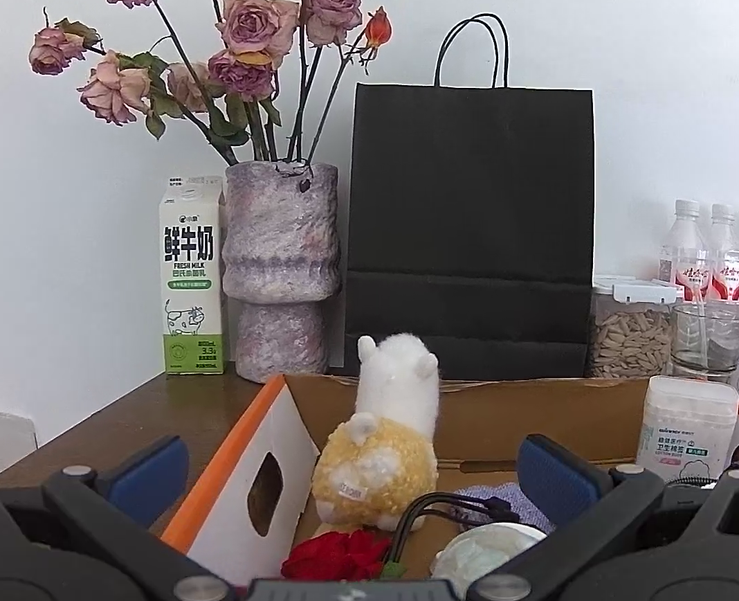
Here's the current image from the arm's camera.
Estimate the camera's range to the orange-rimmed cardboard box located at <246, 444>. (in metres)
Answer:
0.252 metres, roughly.
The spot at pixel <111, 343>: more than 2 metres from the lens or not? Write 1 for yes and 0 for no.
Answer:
0
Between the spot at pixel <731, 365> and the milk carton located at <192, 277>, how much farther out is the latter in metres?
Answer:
0.135 metres, approximately.
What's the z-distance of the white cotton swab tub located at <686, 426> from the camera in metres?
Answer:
About 0.273 metres from the camera.
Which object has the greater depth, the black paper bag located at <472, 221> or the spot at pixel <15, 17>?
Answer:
It's the spot at pixel <15, 17>.
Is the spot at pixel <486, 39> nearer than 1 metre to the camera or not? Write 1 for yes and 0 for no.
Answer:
1
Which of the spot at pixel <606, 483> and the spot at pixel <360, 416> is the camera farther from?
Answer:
The spot at pixel <360, 416> is further away.
